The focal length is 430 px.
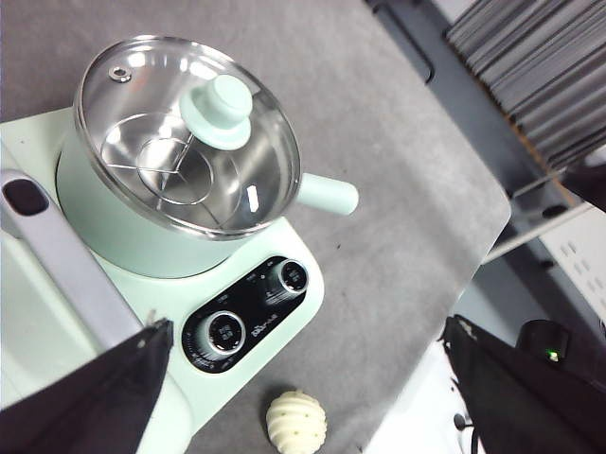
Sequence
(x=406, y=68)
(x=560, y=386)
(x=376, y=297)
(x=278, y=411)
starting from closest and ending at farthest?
(x=560, y=386) → (x=278, y=411) → (x=376, y=297) → (x=406, y=68)

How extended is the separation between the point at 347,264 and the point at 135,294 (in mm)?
277

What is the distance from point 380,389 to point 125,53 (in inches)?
15.86

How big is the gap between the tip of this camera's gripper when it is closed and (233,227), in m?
0.169

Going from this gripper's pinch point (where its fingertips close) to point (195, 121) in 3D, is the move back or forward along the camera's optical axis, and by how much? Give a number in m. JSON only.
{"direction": "forward", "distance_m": 0.147}

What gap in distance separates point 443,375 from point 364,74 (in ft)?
1.645

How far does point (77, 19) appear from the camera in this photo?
452 millimetres

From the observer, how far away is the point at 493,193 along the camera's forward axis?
2.742ft

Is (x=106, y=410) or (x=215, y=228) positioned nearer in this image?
(x=106, y=410)

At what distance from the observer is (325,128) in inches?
24.32

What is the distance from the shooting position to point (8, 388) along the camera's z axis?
0.223 meters

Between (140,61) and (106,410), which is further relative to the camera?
(140,61)

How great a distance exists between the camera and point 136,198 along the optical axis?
247 millimetres

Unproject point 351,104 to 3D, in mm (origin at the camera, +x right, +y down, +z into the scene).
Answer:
(66, -196, 683)

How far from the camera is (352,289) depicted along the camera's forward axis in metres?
0.515

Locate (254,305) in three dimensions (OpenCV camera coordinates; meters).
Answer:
(-0.047, 0.066, 0.363)

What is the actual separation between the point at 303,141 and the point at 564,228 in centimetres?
161.6

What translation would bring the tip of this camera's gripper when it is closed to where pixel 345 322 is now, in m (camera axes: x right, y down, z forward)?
(0.039, 0.078, 0.364)

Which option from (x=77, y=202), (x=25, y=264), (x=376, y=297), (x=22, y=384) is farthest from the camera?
(x=376, y=297)

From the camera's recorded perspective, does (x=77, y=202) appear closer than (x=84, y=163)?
No

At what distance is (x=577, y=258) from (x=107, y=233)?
6.401 ft

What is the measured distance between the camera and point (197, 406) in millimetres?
304

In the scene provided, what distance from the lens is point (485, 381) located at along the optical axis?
0.325 feet

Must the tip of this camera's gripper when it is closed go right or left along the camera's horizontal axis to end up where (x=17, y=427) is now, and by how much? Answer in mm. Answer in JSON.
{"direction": "left", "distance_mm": 51}

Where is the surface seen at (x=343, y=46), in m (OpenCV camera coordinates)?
(0.057, -0.313, 0.745)

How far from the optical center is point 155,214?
0.251m

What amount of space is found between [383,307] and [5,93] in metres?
0.445
